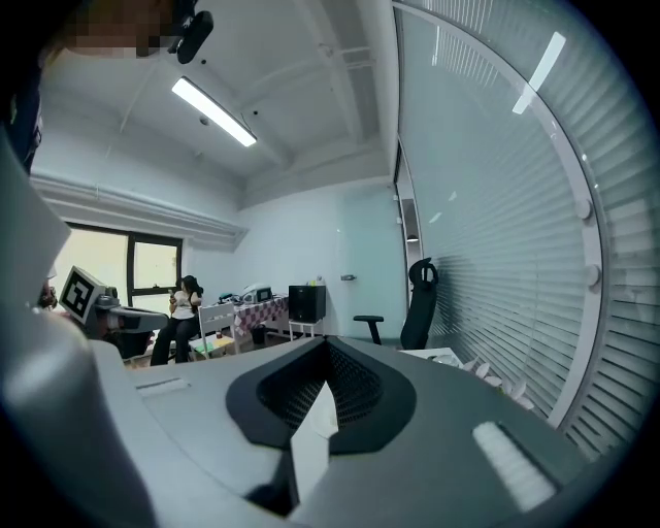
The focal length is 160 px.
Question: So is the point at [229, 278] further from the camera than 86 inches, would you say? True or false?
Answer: true

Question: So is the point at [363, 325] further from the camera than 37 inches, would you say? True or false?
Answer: true

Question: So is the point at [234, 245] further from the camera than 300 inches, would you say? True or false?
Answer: false

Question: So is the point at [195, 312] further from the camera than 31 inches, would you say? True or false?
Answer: true

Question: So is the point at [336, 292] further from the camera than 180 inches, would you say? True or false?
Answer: false

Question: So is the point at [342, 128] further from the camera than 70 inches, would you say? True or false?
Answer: true

